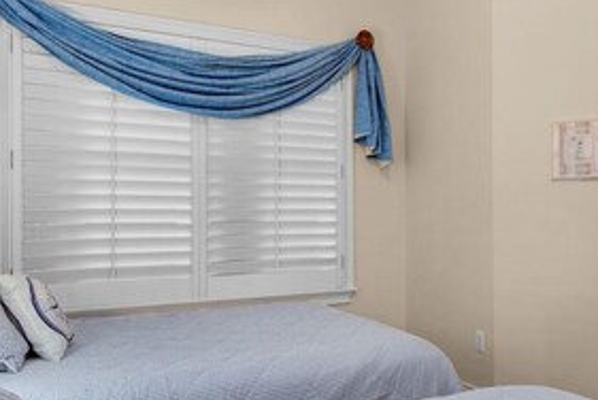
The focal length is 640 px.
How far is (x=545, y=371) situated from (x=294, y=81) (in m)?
2.14

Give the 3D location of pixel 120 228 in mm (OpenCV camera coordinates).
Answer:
(-899, 150, 3555)

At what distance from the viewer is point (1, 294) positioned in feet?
8.53

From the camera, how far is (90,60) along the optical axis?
3430 mm

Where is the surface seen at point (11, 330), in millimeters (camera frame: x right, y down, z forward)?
(-942, 441, 2364)

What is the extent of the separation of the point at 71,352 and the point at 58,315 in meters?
0.15

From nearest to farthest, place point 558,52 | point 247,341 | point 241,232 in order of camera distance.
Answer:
point 247,341
point 558,52
point 241,232

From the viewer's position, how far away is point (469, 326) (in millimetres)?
3572

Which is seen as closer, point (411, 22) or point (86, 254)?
point (86, 254)

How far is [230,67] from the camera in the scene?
12.1 feet

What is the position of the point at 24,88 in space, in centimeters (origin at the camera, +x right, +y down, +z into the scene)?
(-130, -54, 340)

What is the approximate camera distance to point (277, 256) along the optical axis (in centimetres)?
387

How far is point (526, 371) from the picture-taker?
3.28m

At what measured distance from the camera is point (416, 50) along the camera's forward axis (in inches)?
161

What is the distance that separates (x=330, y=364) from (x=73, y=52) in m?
2.10

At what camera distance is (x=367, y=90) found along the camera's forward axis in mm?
3978

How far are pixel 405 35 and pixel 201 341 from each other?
253cm

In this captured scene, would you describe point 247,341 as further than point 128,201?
No

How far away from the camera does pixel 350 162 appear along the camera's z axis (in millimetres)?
4030

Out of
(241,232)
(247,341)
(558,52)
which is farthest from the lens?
(241,232)

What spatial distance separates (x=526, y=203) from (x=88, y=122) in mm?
2305

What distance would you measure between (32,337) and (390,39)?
9.08 ft

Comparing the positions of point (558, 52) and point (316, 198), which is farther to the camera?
point (316, 198)
